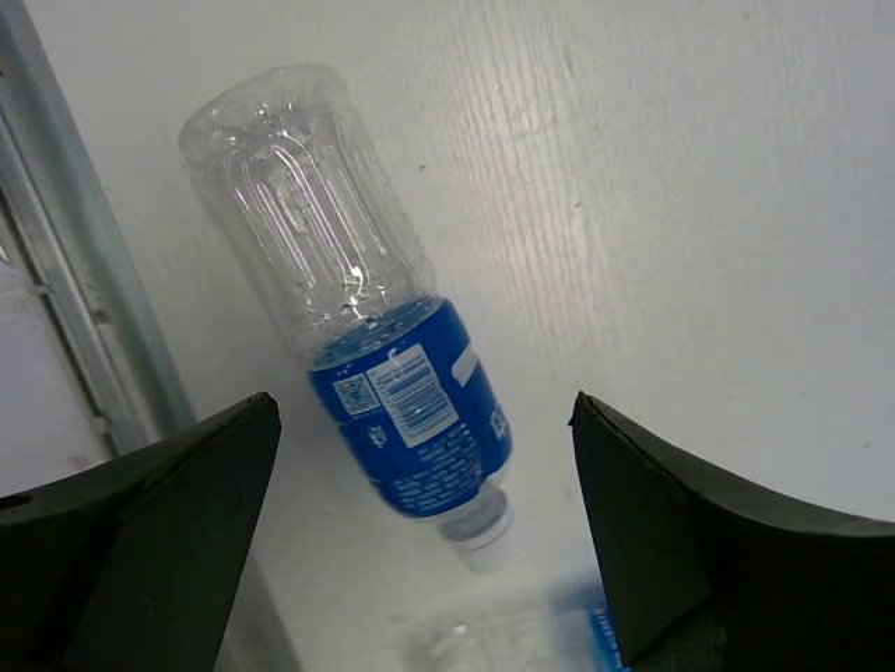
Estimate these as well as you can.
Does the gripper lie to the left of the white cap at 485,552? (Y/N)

Y

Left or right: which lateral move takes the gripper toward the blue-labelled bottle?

Left

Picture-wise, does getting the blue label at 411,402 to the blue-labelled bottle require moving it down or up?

Up

